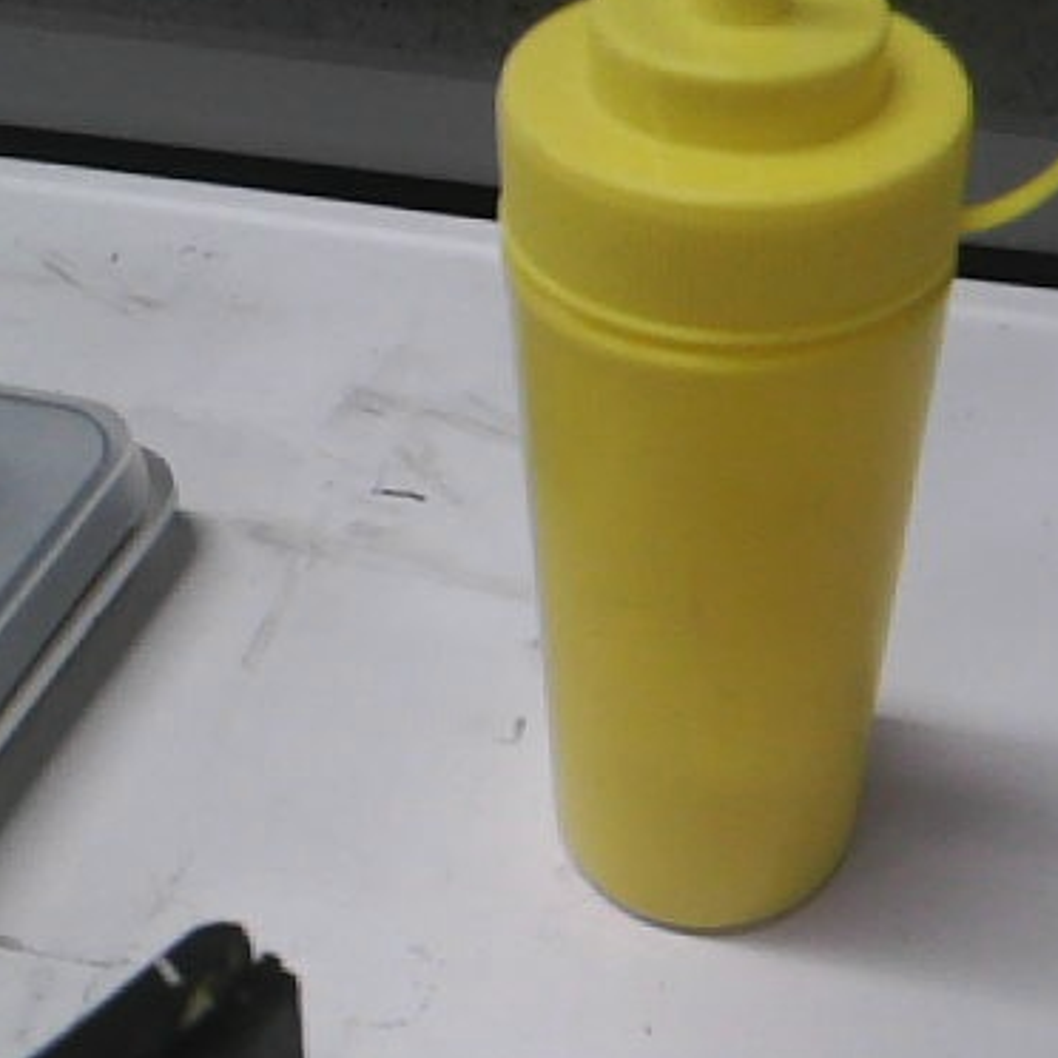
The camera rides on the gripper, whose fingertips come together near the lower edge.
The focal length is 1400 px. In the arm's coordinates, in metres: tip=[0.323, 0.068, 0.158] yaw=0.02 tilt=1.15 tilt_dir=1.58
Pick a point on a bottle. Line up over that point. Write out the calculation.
Bottle: at (735, 214)
Going straight down, the gripper lands: below the picture
Error right in the picture ≈ 0.006 m
Error up in the picture ≈ 0.088 m
Picture right, in the arm's axes = (cos(yaw), sin(yaw)) = (cos(0.02), sin(0.02)) = (1.000, 0.020)
Picture up, in the arm's axes = (-sin(yaw), cos(yaw)) = (-0.020, 1.000)
Move = error right × picture right + error up × picture up = 0.006 × (1.000, 0.020) + 0.088 × (-0.020, 1.000) = (0.004, 0.088) m
Goal = tip + move = (0.323, 0.068) + (0.004, 0.088) = (0.327, 0.156) m
Length of the move = √(0.004² + 0.088²) = 0.088 m
Lined up to begin with (within 0.02 m)? 0.088 ≥ 0.02, so no
